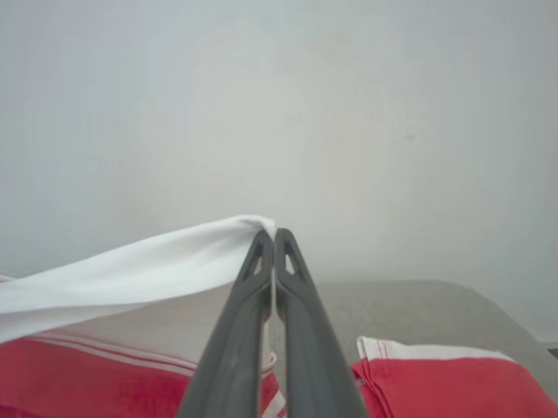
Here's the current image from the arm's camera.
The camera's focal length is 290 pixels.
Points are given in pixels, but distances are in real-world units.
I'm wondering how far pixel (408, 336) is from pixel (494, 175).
30.3cm.

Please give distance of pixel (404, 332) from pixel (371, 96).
31.8cm.

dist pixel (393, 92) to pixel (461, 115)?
10.7cm.

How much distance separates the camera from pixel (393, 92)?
40.6cm.

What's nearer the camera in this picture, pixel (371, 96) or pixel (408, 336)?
Pixel (408, 336).

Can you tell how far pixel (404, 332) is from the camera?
30.2cm.

